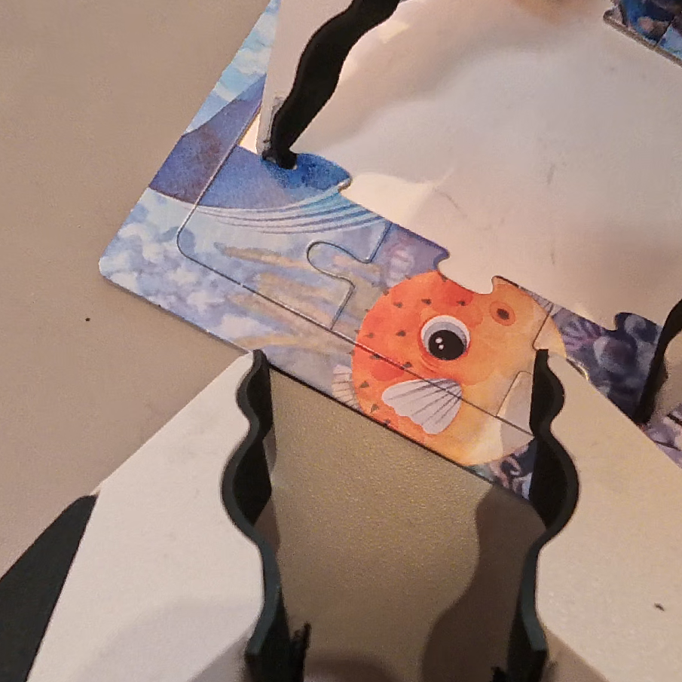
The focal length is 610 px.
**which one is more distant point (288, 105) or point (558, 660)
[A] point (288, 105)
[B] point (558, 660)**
[A]

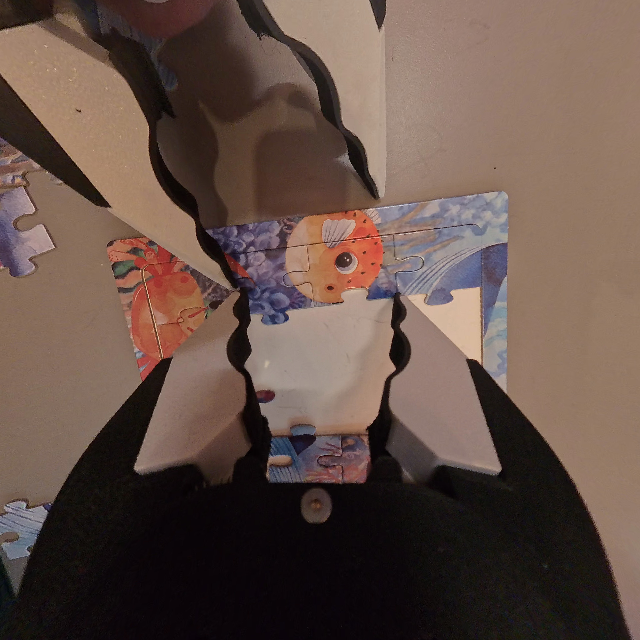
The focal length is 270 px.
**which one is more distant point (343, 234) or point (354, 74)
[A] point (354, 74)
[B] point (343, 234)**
[B]

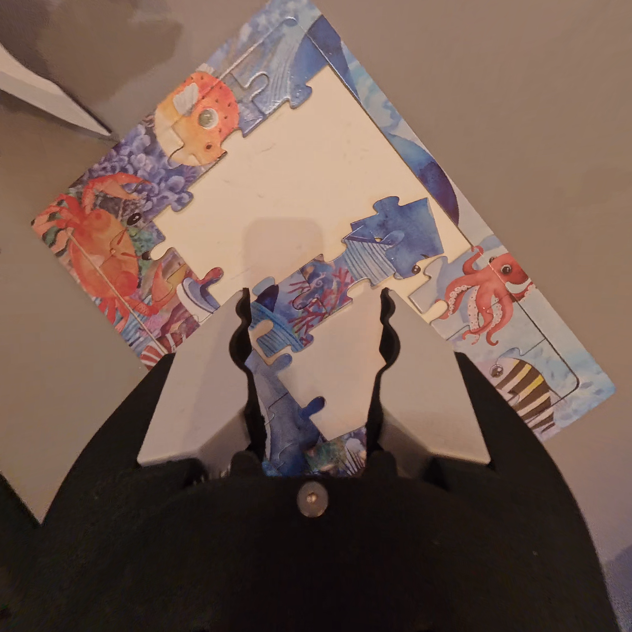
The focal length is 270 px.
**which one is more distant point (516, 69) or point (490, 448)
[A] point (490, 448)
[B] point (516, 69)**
[B]

